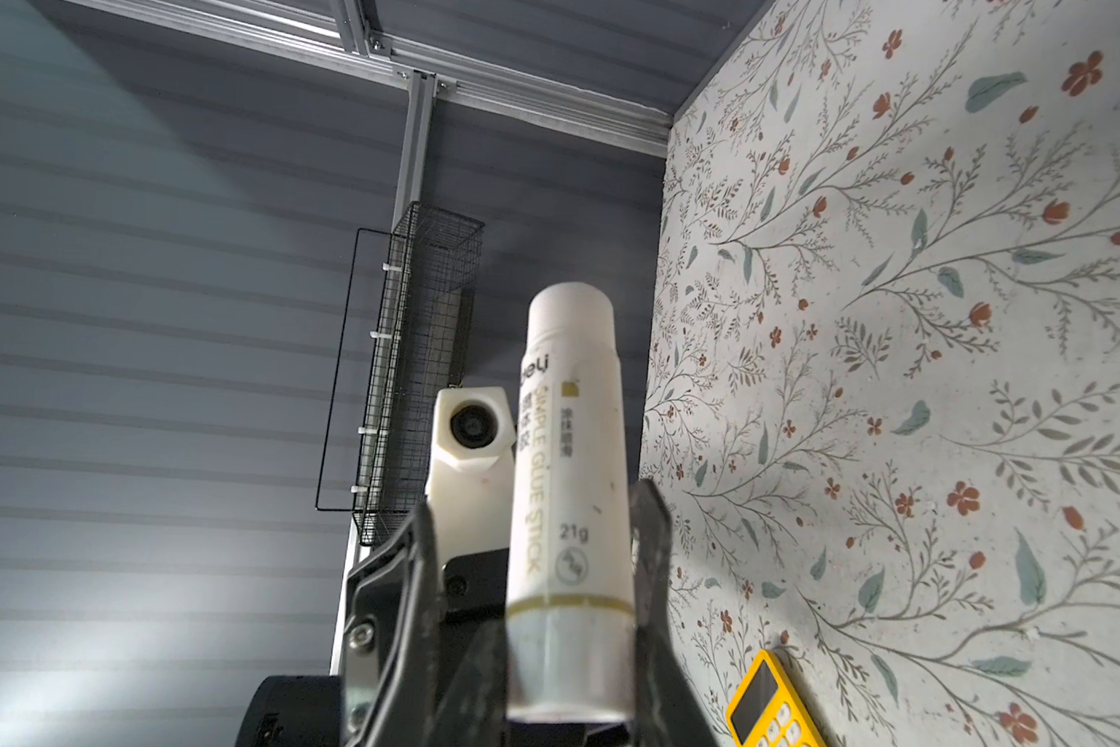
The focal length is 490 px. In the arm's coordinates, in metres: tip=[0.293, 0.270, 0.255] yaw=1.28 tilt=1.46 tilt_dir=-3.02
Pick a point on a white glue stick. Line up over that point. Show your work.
White glue stick: pixel (569, 475)
Where the gripper would land: right of the image
Gap right in the image ≈ 0.022 m (as if seen from straight overhead; perspective puts the point's pixel left of the landing spot)
Gap up in the image ≈ 0.023 m
Image right, in the arm's axes = (cos(yaw), sin(yaw)) = (cos(1.28), sin(1.28)) = (0.287, 0.958)
Image up, in the arm's axes = (-sin(yaw), cos(yaw)) = (-0.958, 0.287)
Move = gap right × image right + gap up × image up = 0.022 × (0.287, 0.958) + 0.023 × (-0.958, 0.287) = (-0.016, 0.028) m
Goal = tip + move = (0.293, 0.270) + (-0.016, 0.028) = (0.277, 0.298) m
Length of the move = √((-0.016)² + 0.028²) = 0.032 m
Already lined up (within 0.02 m)? 0.032 ≥ 0.02, so no
